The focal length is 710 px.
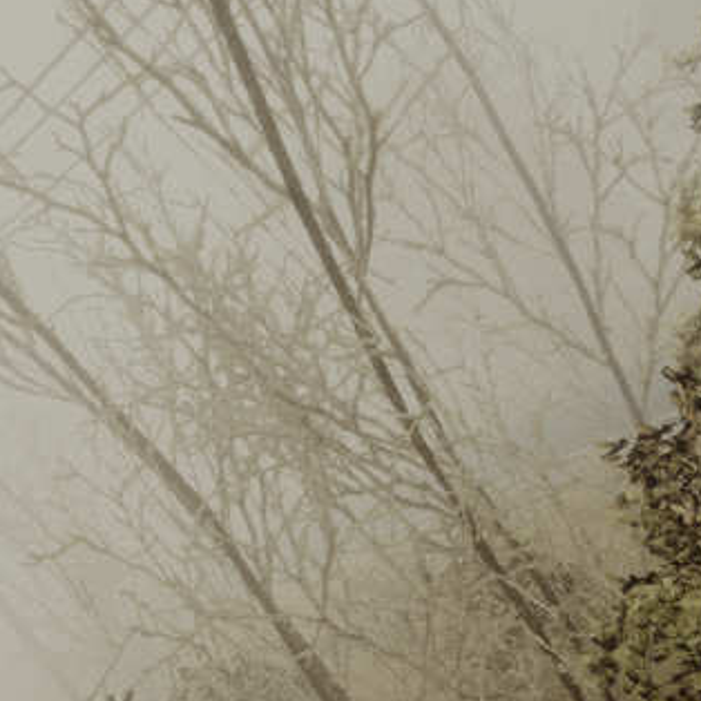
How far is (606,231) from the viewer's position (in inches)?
364

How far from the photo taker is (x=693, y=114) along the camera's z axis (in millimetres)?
6199

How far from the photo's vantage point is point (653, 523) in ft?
17.1

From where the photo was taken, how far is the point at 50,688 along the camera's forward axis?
27552 mm

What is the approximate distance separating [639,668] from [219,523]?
12.5 ft

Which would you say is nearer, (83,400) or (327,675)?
(327,675)

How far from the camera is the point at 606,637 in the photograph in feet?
16.2

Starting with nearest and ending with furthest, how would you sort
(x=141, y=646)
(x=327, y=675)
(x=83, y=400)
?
1. (x=327, y=675)
2. (x=83, y=400)
3. (x=141, y=646)

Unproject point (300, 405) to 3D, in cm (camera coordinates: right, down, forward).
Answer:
(-29, 39, 477)

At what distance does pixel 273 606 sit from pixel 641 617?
3320 mm

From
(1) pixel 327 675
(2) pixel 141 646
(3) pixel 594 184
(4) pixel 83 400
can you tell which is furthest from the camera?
(2) pixel 141 646

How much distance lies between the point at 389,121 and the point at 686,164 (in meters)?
31.7

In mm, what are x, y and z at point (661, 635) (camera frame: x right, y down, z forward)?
(2406, 2201, 4951)

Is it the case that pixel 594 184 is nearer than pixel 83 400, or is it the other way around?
pixel 83 400

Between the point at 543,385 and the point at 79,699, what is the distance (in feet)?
64.7

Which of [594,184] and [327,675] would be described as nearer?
[327,675]

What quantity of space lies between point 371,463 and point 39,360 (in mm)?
4472

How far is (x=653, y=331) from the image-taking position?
9200 mm

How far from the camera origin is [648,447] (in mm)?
4961
